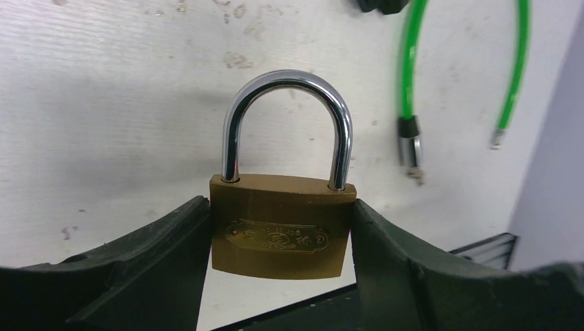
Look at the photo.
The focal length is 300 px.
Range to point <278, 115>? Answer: 23.9 cm
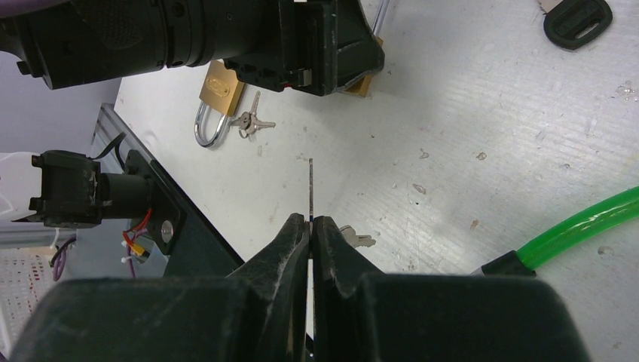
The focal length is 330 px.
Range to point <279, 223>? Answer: 31.3 cm
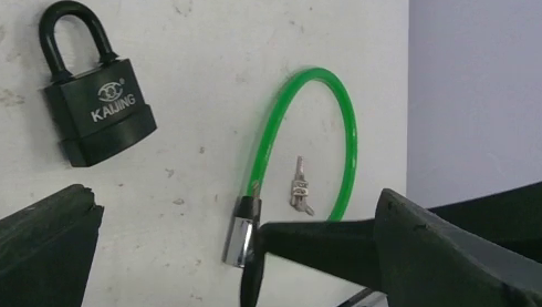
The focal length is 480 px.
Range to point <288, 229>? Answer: 18.6 cm
